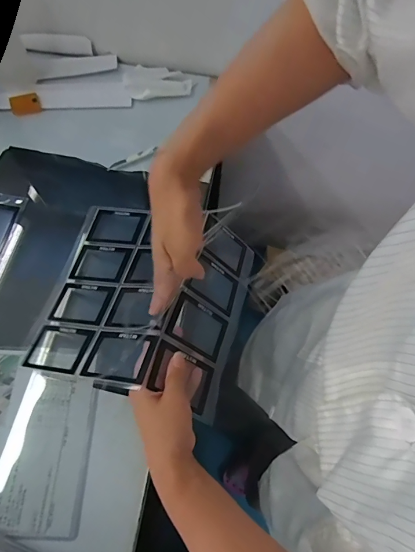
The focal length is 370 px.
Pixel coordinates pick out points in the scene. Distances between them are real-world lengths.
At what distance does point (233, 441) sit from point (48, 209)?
3.051 ft

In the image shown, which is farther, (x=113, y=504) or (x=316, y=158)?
(x=316, y=158)

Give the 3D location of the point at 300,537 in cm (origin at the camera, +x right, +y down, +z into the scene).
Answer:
(10.1, 28.5, 40.4)

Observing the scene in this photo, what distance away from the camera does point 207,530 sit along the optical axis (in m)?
0.32

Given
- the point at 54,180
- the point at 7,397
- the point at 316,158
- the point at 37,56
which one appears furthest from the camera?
the point at 316,158

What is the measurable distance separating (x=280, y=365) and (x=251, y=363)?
0.12m

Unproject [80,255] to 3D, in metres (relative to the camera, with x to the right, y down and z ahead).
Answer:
(-0.196, -0.032, 0.572)

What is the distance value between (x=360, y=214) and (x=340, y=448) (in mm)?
857

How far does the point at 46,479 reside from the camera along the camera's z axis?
452mm

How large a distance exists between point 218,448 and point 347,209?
2.697 ft

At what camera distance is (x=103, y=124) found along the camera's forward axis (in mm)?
935

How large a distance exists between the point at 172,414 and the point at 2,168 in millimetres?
538

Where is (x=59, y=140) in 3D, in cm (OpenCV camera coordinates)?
(-37.0, -34.0, 92.8)

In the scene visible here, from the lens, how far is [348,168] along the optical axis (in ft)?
2.95

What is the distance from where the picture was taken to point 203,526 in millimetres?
317

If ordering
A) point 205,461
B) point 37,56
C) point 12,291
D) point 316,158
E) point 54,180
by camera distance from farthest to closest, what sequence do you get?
point 205,461 > point 316,158 > point 37,56 > point 54,180 > point 12,291

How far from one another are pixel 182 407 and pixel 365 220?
83.2 centimetres

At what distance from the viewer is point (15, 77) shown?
70.8cm

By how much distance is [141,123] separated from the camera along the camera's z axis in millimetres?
948

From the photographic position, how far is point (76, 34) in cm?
74.3

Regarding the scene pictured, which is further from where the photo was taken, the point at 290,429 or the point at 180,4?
the point at 180,4

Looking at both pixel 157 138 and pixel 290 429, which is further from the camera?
pixel 157 138

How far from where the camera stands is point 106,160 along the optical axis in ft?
3.26
